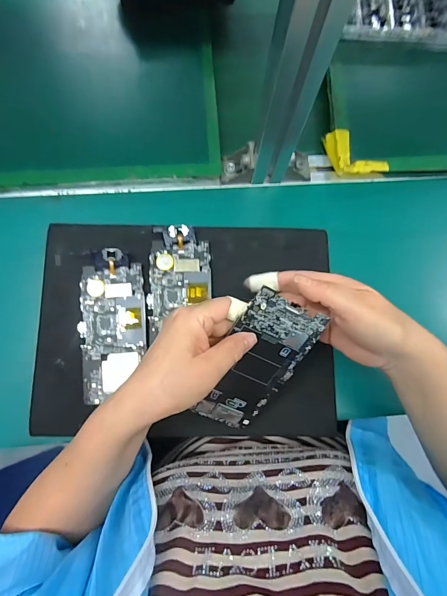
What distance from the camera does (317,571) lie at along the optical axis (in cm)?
21.3

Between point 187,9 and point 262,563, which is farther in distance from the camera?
point 187,9

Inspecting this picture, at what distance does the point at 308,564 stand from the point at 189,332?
0.569 feet

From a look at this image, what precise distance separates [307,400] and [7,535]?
12.14 inches

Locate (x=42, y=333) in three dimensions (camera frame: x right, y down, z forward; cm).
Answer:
(-21.1, 4.1, 39.2)

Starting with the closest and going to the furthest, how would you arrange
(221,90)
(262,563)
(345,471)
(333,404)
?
(262,563), (345,471), (333,404), (221,90)

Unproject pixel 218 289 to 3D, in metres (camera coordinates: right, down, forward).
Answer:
(-0.006, -0.010, 0.413)

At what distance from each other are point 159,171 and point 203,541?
0.386 meters

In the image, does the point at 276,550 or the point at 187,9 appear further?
the point at 187,9

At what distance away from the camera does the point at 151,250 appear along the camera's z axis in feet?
1.322

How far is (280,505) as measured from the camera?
263 millimetres

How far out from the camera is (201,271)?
40.0 cm

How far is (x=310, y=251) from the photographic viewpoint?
41.6cm

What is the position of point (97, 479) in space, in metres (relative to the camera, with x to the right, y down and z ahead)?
(-0.109, 0.157, 0.291)

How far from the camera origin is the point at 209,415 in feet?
1.135

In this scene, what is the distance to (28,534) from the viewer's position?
27.9 centimetres

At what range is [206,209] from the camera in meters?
0.858

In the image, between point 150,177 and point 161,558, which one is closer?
point 161,558

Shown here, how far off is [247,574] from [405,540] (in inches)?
4.21

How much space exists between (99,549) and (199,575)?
0.077 meters

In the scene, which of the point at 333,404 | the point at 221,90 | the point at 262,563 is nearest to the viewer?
the point at 262,563

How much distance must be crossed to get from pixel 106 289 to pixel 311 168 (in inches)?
12.21

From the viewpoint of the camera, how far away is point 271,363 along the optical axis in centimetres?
31.6
